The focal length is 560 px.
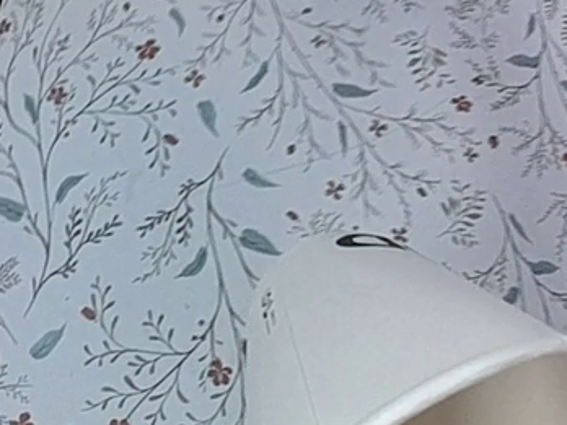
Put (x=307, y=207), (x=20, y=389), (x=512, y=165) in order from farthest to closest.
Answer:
1. (x=512, y=165)
2. (x=307, y=207)
3. (x=20, y=389)

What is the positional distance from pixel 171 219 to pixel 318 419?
296 millimetres

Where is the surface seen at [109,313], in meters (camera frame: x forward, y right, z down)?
(0.336, -0.110, 0.063)

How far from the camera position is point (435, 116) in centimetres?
41.8

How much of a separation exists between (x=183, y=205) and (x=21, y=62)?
0.180 metres

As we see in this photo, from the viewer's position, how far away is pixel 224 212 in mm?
369

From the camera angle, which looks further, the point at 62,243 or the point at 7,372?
the point at 62,243

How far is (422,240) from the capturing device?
14.92 inches

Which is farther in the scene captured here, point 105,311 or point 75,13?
point 75,13

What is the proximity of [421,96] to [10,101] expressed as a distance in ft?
1.035

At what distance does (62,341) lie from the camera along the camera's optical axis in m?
0.325

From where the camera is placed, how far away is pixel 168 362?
330 mm

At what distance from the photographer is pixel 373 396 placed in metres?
0.072

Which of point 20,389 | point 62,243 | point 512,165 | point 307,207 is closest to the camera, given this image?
point 20,389

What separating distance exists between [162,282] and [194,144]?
0.101 meters

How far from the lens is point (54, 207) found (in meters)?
0.355

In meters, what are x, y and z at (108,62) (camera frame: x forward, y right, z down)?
(0.400, -0.132, -0.116)

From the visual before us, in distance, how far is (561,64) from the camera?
0.461 meters

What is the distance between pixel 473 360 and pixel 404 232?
1.035 ft

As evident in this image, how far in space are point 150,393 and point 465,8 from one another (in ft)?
1.352

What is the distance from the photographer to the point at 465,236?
15.17 inches

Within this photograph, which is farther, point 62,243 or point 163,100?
point 163,100

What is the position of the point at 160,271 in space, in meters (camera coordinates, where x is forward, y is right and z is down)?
(0.350, -0.079, 0.037)
